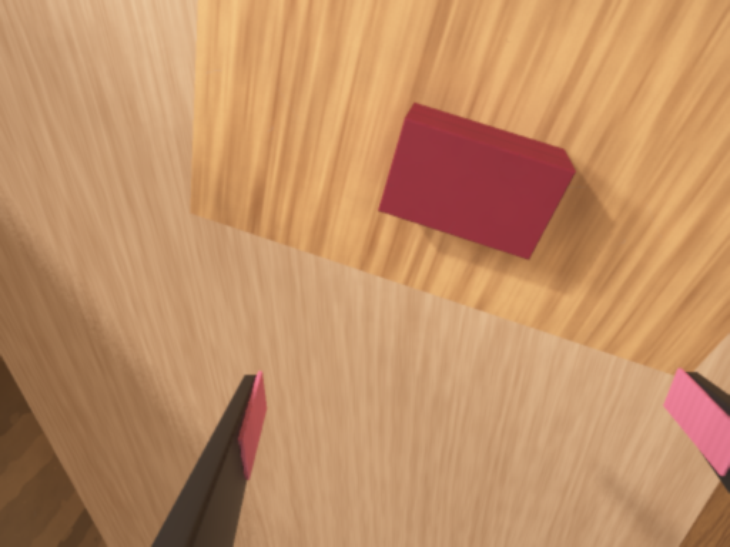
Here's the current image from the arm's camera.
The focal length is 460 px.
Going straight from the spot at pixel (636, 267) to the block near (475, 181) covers 12.1 cm.
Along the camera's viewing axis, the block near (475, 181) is 22.4 cm out.
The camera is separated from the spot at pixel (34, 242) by 36.4 cm.
